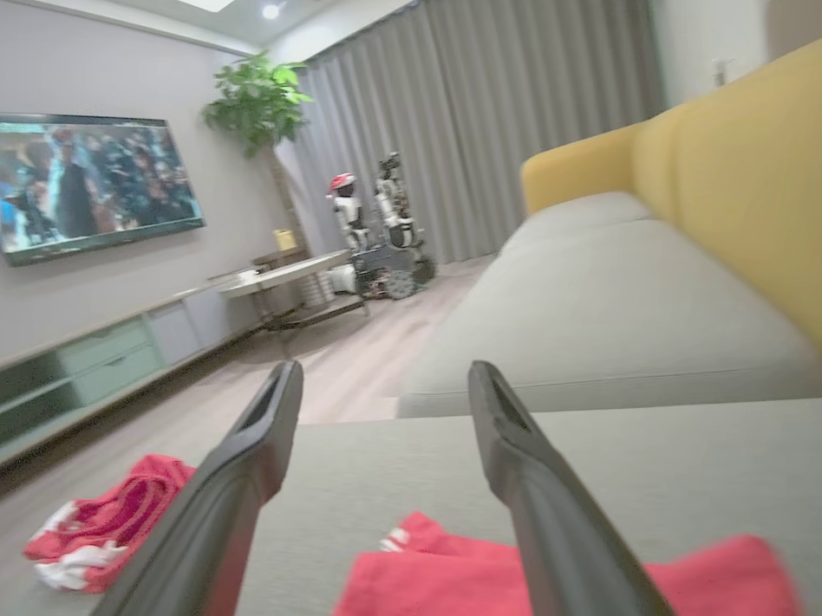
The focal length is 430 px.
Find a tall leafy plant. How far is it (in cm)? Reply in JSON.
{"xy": [253, 112], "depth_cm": 324.6}
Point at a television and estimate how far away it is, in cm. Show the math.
Location: (80, 184)
Endpoints: (61, 115), (91, 249)
Size in the image = sqrt((91 - 61)^2 + (249 - 115)^2) = 137 px
Real size: about 74.4 cm
Depth = focal length * real size / size in the image = 430 * 74.4 / 137 = 233.5 cm
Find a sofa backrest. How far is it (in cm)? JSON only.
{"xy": [805, 145], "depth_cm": 50.7}
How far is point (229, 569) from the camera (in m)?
0.07
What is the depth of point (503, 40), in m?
3.14
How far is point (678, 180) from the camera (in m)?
1.27
